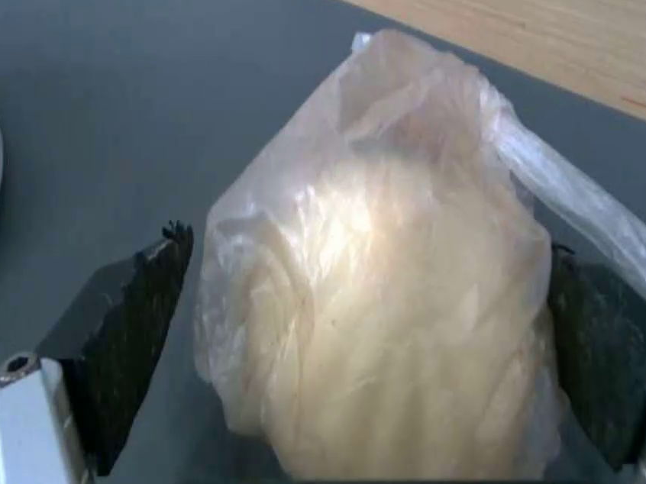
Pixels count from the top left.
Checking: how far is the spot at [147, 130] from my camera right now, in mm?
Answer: Somewhere near 163 mm.
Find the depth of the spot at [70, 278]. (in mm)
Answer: It's roughly 128 mm from the lens.
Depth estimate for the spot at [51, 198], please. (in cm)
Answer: Approximately 14.5 cm.
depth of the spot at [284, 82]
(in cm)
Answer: It's roughly 17.9 cm from the lens.
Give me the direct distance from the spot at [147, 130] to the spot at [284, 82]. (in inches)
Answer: It's about 2.5 in.
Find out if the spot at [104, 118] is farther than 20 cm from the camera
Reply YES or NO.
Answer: NO
